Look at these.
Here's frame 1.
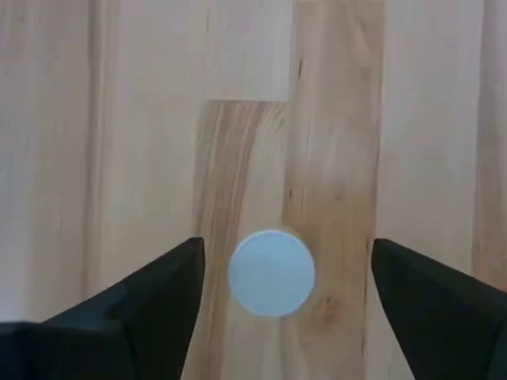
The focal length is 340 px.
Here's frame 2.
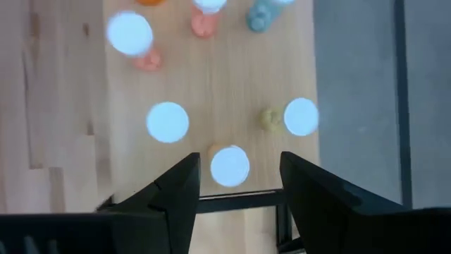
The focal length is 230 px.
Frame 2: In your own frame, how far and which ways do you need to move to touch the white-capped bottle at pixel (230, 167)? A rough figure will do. 1 cm to the left / 2 cm down / 4 cm forward
